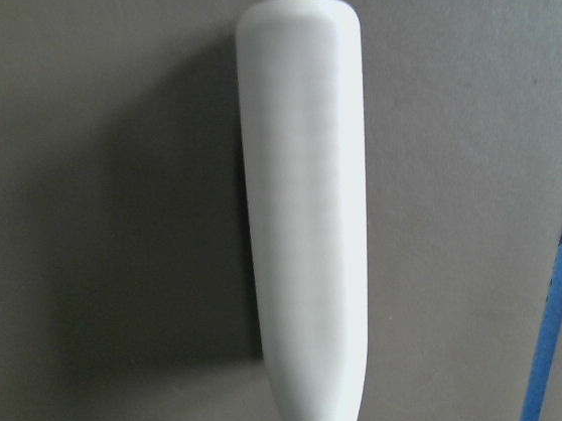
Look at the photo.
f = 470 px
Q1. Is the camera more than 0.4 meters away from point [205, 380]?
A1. No.

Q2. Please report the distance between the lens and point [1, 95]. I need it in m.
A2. About 0.204 meters.

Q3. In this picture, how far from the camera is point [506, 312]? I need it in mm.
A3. About 231 millimeters.

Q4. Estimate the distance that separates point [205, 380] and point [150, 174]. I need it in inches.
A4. About 4.2 inches.

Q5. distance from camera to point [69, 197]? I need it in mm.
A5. About 214 millimeters.

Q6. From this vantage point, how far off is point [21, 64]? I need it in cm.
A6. About 20.2 centimeters.

